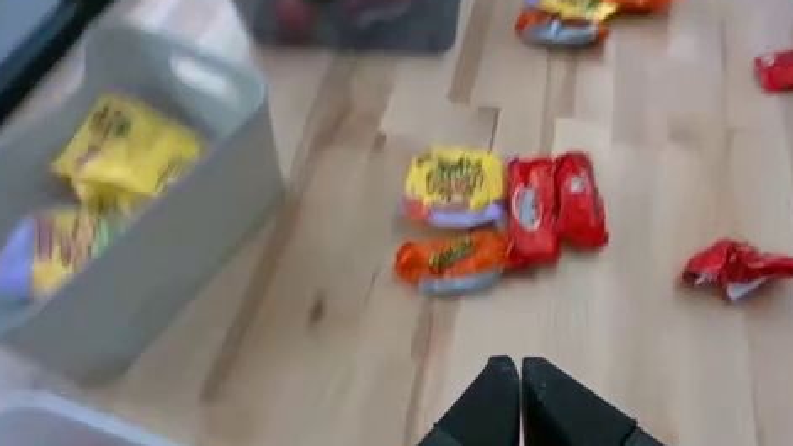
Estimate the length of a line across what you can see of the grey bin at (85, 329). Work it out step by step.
Physical size ≈ 14.3 cm
Opposite edges: (26, 128), (196, 288)
Size in pixels = √((196 - 26)² + (288 - 128)²) = 233 px
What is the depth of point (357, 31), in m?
0.439
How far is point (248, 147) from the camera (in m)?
0.311
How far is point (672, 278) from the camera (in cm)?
34.9
